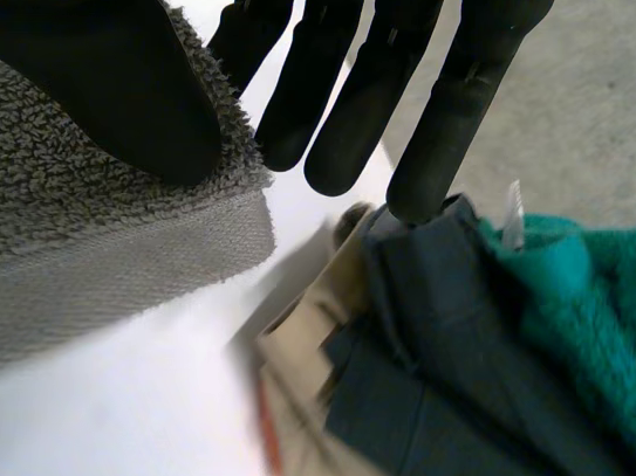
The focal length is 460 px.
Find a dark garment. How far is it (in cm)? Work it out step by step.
Location: (438, 290)
Edges: (349, 444), (520, 343)
Apparent size = √((520 - 349)² + (444 - 343)²) = 199 px
True size ≈ 7.8 cm
Depth = focal length · true size / apparent size = 460 · 7.8 / 199 = 18.0 cm
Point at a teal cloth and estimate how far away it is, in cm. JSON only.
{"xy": [585, 276], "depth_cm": 15.4}
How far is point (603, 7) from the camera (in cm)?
46.3
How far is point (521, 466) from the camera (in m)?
0.166
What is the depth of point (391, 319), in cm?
18.7
